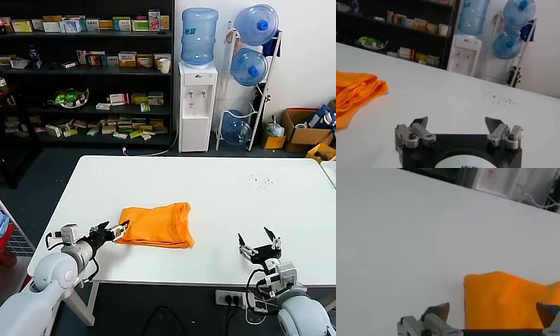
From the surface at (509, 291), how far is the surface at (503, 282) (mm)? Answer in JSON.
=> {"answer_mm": 14}
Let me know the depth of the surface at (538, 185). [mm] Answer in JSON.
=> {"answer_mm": 1936}
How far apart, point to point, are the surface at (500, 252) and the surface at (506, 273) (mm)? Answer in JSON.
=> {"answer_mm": 84}
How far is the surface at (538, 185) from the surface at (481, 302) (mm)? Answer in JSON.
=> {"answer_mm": 1924}
